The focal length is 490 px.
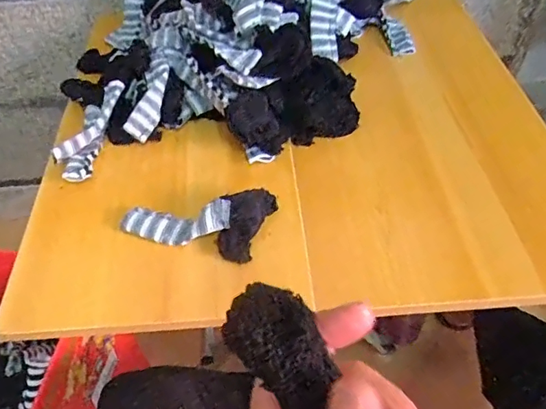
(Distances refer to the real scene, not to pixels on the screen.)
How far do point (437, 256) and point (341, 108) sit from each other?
0.747ft

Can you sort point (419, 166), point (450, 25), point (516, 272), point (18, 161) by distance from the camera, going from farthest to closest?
1. point (18, 161)
2. point (450, 25)
3. point (419, 166)
4. point (516, 272)

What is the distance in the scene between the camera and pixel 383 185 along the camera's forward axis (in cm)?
56.2

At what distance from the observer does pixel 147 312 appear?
1.513ft

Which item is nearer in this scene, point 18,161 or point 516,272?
point 516,272

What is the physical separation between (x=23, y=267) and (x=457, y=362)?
0.75 metres

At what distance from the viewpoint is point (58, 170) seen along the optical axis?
580 mm

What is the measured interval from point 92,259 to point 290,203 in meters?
0.21

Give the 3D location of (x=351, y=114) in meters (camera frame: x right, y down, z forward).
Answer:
(0.097, -0.112, 0.618)

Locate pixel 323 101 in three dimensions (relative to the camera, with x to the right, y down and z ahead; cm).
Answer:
(6.3, -12.9, 62.2)

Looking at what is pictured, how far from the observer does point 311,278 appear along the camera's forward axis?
18.70 inches

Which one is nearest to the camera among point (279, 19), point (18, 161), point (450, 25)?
point (279, 19)

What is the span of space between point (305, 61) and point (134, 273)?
33.5cm

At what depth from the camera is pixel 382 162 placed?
1.920ft

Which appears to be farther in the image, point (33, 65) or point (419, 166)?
point (33, 65)

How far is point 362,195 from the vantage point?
0.55 m

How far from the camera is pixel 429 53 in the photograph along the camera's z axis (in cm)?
74.1

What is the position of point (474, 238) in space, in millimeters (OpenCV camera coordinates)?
(197, 33, 496)

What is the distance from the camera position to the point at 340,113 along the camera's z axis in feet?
2.03

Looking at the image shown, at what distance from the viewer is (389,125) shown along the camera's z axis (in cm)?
63.1

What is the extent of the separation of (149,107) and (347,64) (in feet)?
0.99

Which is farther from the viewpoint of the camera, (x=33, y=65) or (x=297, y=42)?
(x=33, y=65)

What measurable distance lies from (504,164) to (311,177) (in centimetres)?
21.8
